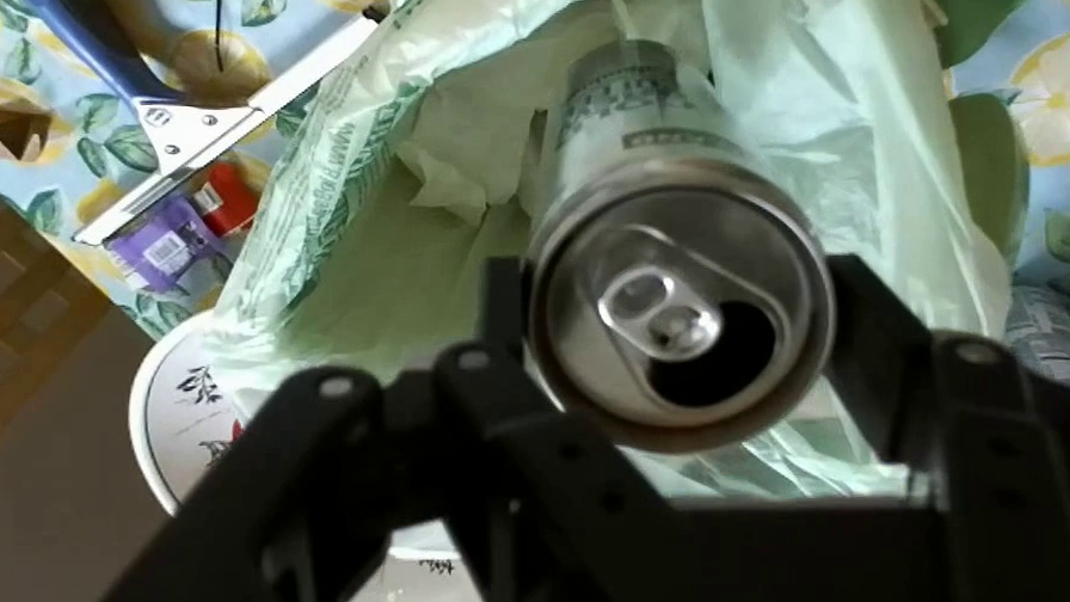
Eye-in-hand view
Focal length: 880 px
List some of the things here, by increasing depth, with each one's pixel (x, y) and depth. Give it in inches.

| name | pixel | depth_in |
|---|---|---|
| green fabric | [995, 169] | 13.5 |
| red plastic object | [225, 202] | 22.8 |
| purple package | [154, 252] | 23.2 |

